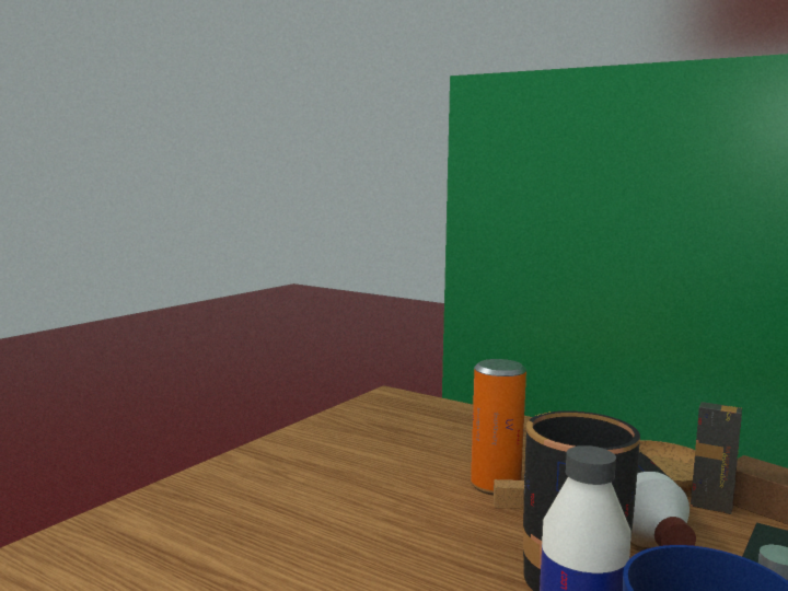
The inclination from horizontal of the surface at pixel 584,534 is 66°.
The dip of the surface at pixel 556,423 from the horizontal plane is 90°.
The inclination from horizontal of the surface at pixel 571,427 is 90°.
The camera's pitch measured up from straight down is 80°.
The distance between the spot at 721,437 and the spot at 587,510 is 337 mm.
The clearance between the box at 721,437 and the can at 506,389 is 169 mm.
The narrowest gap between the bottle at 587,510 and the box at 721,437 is 285 mm.
